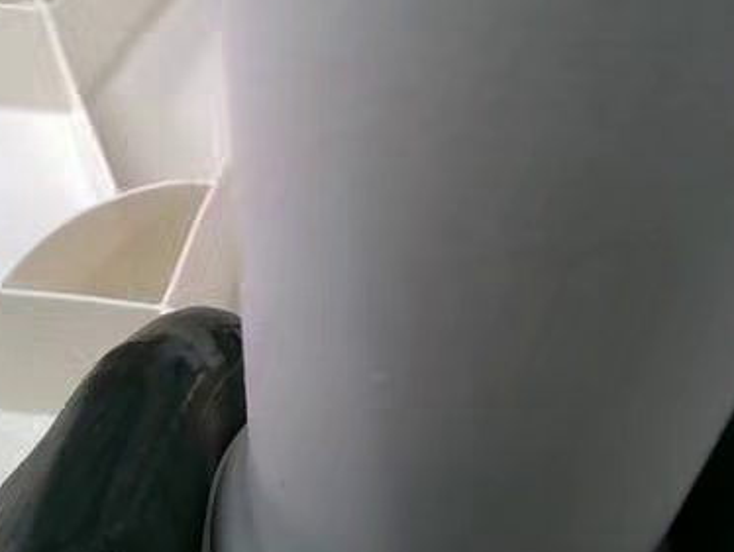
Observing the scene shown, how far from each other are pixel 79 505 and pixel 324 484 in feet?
0.06

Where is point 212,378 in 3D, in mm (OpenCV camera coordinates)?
(-14, 9, 72)

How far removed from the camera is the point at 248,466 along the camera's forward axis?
0.07 meters

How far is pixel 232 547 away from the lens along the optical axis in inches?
2.64

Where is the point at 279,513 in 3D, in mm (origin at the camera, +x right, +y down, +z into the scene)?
(-7, 19, 63)

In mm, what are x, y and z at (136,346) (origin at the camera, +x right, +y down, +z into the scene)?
(-22, 7, 75)

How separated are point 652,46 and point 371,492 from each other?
0.112 feet

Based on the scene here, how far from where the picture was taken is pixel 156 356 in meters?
0.07

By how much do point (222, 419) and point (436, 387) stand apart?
0.090 ft

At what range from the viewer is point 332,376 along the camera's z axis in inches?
2.11

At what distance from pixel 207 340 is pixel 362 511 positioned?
0.03 meters

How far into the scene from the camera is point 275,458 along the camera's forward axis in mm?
61

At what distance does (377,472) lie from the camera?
0.06 meters

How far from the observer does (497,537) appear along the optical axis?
56 mm

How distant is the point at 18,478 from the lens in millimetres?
63

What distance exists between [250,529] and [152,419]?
0.040 ft

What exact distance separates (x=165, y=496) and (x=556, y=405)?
1.22 inches

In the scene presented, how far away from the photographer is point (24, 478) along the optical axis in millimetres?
62
